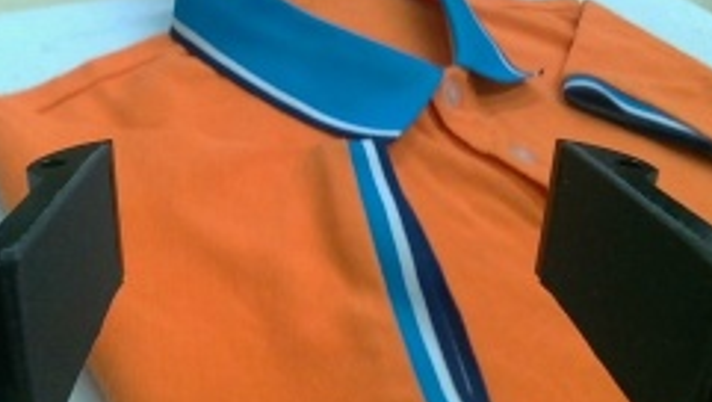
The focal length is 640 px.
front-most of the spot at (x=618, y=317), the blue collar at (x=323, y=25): the spot at (x=618, y=317)
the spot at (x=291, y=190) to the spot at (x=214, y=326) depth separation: 51 mm
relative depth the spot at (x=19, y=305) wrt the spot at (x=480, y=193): -190 mm
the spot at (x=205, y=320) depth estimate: 181 mm
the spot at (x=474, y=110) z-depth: 300 mm
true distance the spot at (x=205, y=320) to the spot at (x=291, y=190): 66 mm
